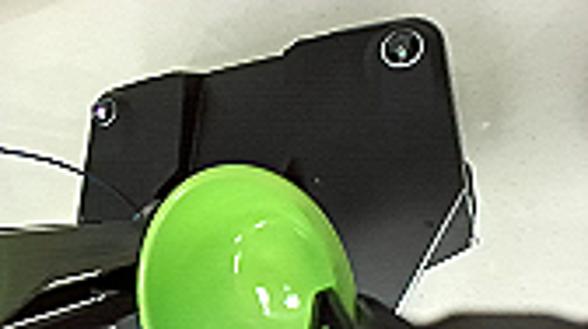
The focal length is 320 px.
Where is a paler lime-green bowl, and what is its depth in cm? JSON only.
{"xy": [243, 253], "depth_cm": 18.6}
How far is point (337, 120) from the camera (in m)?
0.44
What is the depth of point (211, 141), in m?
0.55
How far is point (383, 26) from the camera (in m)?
0.44
